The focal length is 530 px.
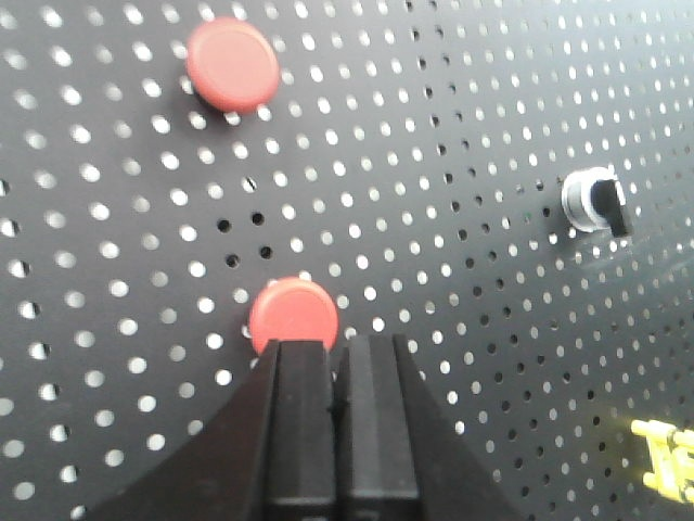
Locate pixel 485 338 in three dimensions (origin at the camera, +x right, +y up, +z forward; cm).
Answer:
(8.2, -5.6, 29.3)

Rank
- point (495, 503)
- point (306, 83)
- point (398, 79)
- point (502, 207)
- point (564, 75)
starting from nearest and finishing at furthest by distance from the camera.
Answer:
point (495, 503)
point (306, 83)
point (398, 79)
point (502, 207)
point (564, 75)

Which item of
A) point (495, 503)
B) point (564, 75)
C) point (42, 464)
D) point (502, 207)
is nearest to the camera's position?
point (495, 503)

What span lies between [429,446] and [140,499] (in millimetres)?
40

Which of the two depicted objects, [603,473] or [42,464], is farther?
[603,473]

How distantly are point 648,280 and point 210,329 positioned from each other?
28.8 cm

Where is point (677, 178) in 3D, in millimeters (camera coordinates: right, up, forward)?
(241, 41, 380)

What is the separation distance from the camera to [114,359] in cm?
21.5

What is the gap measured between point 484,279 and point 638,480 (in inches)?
6.67

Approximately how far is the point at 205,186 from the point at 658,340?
307 mm

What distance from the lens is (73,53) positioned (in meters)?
0.220

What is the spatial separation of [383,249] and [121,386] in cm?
13.5

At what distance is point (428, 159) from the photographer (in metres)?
0.290

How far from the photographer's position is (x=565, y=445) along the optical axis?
1.022ft

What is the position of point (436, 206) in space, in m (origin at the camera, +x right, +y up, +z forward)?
(0.054, 0.016, 0.289)

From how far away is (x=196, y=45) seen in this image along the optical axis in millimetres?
220

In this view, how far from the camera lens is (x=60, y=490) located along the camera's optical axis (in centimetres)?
20.3

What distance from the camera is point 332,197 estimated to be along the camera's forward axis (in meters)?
0.263

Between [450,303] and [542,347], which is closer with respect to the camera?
[450,303]

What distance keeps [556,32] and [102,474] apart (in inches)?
13.63

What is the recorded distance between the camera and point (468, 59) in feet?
1.015

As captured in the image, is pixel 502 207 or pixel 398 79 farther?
pixel 502 207

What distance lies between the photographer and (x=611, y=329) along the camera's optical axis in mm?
335
